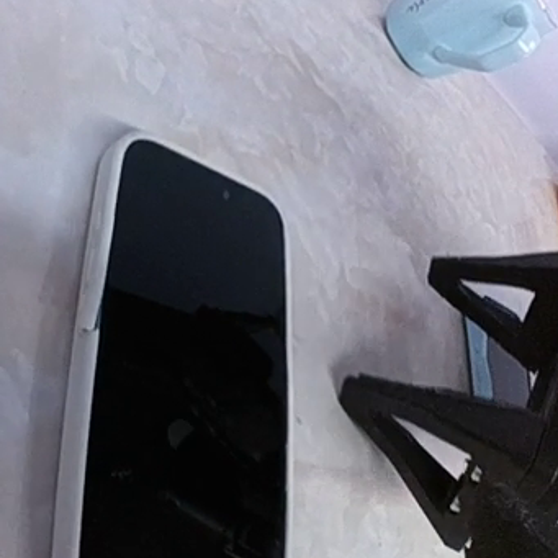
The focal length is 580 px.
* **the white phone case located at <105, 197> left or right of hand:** Left
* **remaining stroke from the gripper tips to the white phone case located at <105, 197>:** 3.7 in
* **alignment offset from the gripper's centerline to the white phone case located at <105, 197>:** Left 1.3 in, up 1.0 in
